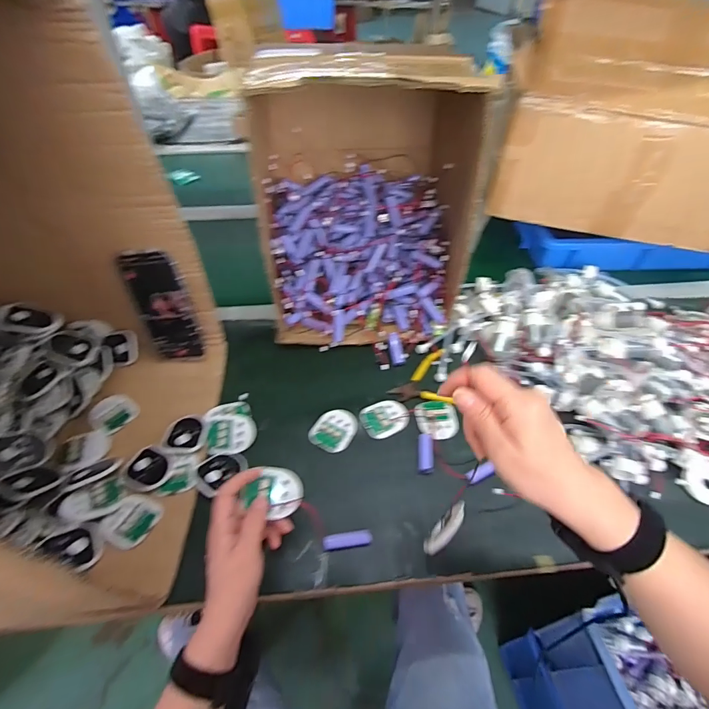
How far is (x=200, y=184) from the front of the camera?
105.2 centimetres

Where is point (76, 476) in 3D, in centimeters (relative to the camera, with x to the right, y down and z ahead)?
(-32.8, 14.4, 46.7)

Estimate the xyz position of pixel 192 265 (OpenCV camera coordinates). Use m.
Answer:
(-0.215, -0.118, 0.526)

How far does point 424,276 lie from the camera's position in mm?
639

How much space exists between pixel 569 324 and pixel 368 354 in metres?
0.301

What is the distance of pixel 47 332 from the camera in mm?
558

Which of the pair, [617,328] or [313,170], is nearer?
[617,328]

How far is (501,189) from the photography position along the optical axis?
2.177ft

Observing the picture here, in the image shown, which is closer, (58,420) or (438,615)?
(58,420)

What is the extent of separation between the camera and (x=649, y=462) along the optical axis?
18.16 inches

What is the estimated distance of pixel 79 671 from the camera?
98.0 centimetres

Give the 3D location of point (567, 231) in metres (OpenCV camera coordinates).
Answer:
(0.374, -0.216, 0.696)

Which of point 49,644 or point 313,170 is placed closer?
point 313,170

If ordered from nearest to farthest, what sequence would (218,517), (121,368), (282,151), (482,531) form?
(218,517)
(482,531)
(121,368)
(282,151)

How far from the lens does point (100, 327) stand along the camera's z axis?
604 mm

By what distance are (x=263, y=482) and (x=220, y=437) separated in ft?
0.418

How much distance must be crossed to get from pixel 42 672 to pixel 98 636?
0.125 metres

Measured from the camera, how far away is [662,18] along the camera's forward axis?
0.540 meters

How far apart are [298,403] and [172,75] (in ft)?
6.243

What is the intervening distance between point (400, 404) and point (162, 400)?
331 millimetres

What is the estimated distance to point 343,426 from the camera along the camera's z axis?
529 millimetres

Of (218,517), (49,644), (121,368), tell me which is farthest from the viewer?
(49,644)

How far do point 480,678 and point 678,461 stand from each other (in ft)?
1.305
